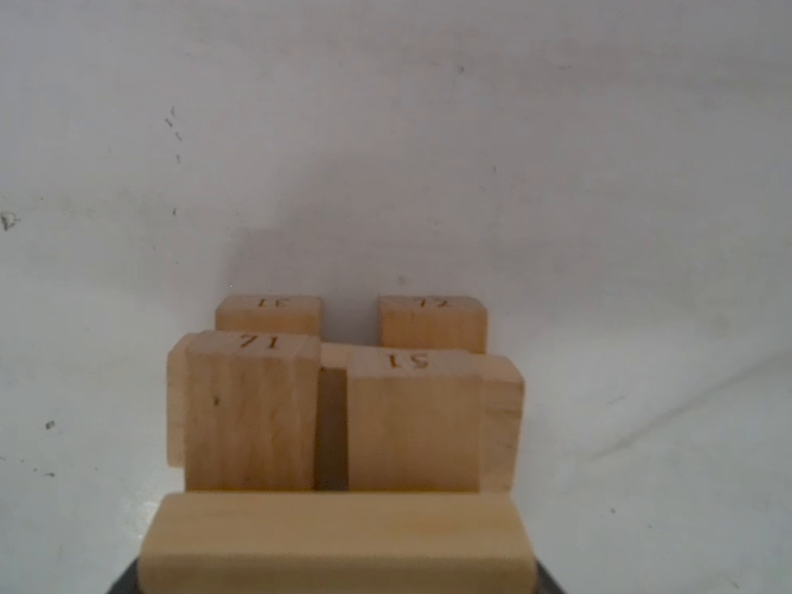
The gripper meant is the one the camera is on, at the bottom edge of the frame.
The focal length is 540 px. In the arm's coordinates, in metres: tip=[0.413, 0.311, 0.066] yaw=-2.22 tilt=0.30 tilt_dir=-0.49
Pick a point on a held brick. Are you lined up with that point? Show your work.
Held brick: pixel (335, 556)
Going straight down, the gripper lands at: (326, 585)
Error right in the image ≈ 0.002 m
Error up in the image ≈ 0.014 m
Image right, in the arm's axes = (cos(yaw), sin(yaw)) = (cos(-2.22), sin(-2.22)) = (-0.605, -0.797)
Image up, in the arm's axes = (-sin(yaw), cos(yaw)) = (0.797, -0.605)
Move = error right × image right + error up × image up = 0.002 × (-0.605, -0.797) + 0.014 × (0.797, -0.605) = (0.010, -0.010) m
Target = tip + move = (0.413, 0.311) + (0.010, -0.010) = (0.423, 0.301) m
Distance to move = √(0.010² + (-0.010)²) = 0.014 m
Lined up (within 0.02 m)? 0.014 < 0.02, so yes
